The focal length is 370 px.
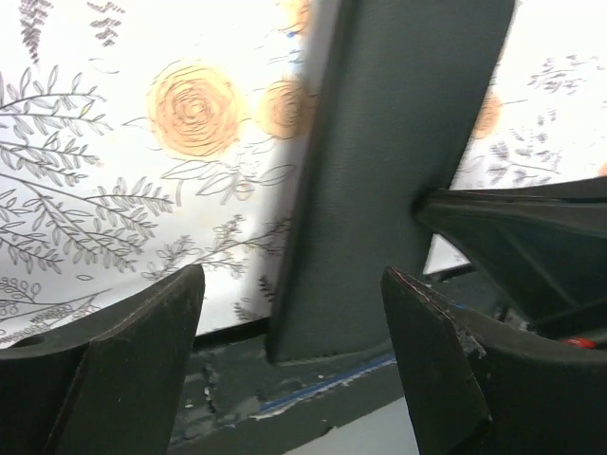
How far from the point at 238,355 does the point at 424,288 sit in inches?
5.45

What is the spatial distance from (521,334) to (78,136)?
151 millimetres

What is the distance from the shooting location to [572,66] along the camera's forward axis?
26.7 centimetres

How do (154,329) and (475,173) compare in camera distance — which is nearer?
(154,329)

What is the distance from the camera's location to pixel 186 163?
15.7 centimetres

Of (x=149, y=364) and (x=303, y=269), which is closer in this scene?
(x=149, y=364)

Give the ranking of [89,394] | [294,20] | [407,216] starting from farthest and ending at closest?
[407,216] → [294,20] → [89,394]

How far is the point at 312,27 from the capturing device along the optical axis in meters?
0.160

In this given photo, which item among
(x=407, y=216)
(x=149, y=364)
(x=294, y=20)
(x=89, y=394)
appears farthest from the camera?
(x=407, y=216)

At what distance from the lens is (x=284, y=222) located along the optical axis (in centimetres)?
19.4

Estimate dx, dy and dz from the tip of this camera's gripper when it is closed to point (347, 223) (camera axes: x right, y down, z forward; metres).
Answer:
(0.026, -0.022, 0.027)

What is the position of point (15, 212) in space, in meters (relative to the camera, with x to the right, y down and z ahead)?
(-0.101, -0.007, 0.133)

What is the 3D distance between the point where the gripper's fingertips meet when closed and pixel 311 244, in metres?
0.028

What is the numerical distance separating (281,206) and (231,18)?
85 millimetres

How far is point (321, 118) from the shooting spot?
15.8 centimetres

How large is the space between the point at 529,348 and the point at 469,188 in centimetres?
21.4

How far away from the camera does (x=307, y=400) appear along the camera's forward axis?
0.868ft

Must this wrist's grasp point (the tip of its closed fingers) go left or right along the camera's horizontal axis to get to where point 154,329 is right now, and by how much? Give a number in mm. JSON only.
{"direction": "left", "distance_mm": 36}

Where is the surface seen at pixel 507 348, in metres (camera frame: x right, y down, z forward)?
(0.040, 0.022, 0.070)

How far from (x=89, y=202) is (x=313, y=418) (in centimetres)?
22.3

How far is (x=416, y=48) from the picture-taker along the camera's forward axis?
0.156 m

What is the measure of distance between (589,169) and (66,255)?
1.379ft

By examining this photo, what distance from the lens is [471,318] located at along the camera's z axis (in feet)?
0.302

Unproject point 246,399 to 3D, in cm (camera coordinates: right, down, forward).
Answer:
(-3.2, 10.7, 23.6)

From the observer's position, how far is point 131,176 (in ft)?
0.485

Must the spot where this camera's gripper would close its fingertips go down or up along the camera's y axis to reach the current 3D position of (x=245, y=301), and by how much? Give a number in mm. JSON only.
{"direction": "down", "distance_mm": 21}

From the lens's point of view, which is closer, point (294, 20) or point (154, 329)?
point (154, 329)
